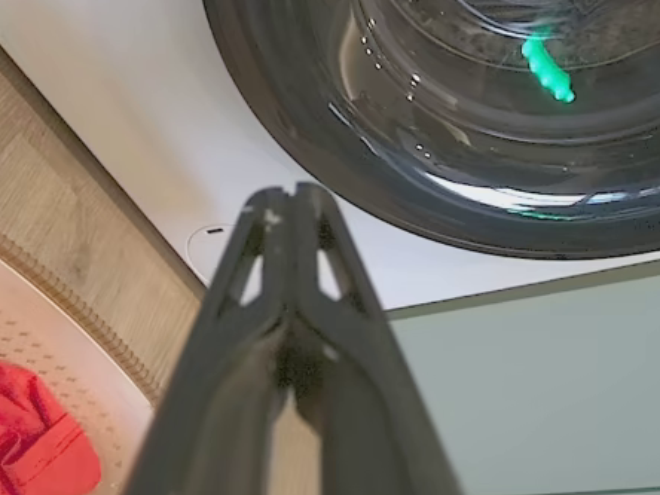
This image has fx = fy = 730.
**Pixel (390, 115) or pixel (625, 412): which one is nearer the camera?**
Pixel (390, 115), by the look of it.

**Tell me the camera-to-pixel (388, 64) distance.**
About 53.0 centimetres.

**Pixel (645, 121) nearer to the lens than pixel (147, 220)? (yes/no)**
yes

